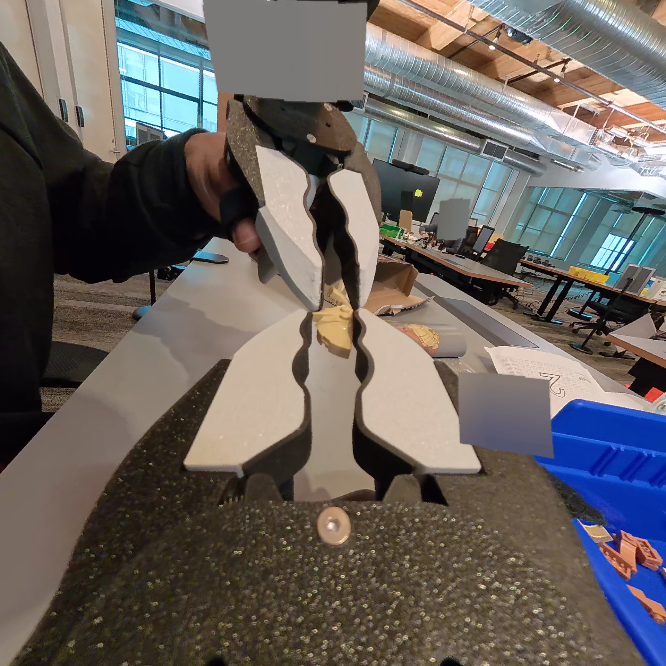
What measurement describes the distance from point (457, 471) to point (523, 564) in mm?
19

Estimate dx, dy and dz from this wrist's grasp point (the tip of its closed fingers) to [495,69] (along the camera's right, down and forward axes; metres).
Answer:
(2.555, -4.138, 4.249)

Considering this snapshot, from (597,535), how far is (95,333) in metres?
2.151

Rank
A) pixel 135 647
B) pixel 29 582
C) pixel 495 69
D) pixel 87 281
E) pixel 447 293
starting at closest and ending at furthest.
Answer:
1. pixel 135 647
2. pixel 29 582
3. pixel 87 281
4. pixel 447 293
5. pixel 495 69

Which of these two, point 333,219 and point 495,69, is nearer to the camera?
point 333,219

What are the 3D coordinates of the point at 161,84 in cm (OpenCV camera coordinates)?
(-301.3, -437.5, 491.9)

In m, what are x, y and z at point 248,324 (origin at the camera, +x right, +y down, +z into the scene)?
(-0.116, -0.012, 0.383)

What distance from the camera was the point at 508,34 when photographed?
273.7cm

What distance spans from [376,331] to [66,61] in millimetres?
3817

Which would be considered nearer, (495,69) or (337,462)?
(337,462)

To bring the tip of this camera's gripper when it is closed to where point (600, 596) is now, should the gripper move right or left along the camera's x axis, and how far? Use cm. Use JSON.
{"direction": "right", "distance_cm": 4.4}

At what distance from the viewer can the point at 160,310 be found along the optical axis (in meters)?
0.361

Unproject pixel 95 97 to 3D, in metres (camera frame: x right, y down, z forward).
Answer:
(-2.386, -2.365, 2.808)

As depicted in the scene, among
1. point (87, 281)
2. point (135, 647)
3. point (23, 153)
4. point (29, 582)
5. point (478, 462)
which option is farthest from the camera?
point (87, 281)

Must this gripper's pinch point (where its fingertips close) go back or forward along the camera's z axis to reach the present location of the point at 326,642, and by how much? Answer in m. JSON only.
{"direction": "back", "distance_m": 0.106}

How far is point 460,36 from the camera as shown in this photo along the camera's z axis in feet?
12.970

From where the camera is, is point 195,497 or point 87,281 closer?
point 195,497

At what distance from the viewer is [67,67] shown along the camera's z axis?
7.586 feet

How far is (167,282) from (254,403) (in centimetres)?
270.9

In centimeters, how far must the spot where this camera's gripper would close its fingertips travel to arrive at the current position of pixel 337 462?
13.2

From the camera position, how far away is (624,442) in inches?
7.19

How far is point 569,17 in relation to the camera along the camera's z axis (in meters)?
2.188

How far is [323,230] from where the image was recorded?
0.185 meters

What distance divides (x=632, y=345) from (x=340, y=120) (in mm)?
1783

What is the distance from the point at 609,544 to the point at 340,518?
0.277 m

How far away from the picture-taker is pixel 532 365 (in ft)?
1.368

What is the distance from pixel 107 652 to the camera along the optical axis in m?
0.037
